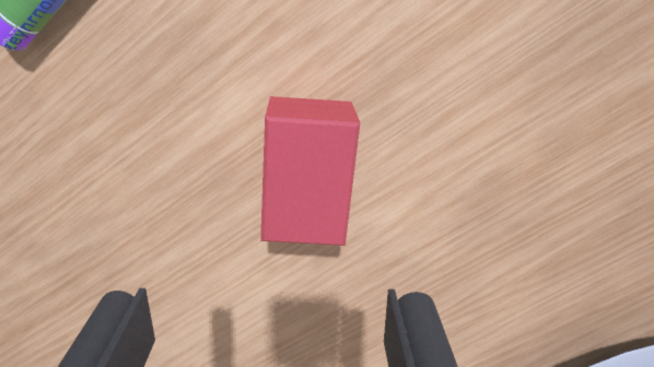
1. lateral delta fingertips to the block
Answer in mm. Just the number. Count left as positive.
-9
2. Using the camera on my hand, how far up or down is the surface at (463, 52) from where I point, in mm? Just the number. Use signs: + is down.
-41
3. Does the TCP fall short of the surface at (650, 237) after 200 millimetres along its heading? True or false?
False
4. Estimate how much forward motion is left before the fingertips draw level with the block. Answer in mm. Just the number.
76
